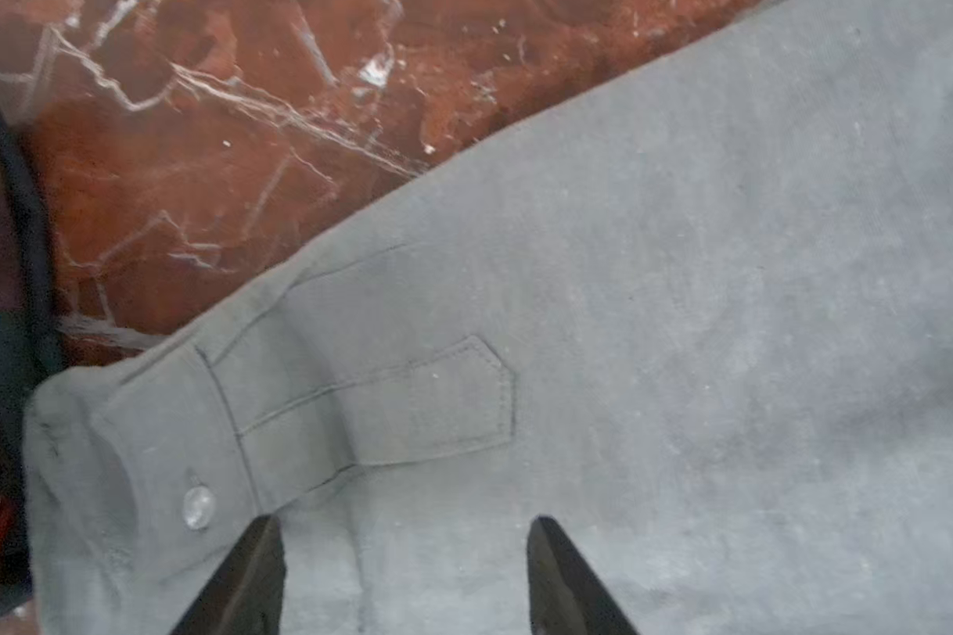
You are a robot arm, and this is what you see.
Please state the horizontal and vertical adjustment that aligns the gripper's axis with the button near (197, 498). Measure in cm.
left 6.8 cm and down 6.0 cm

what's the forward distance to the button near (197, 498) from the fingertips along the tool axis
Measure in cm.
about 6.2 cm

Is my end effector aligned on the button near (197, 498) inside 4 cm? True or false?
false

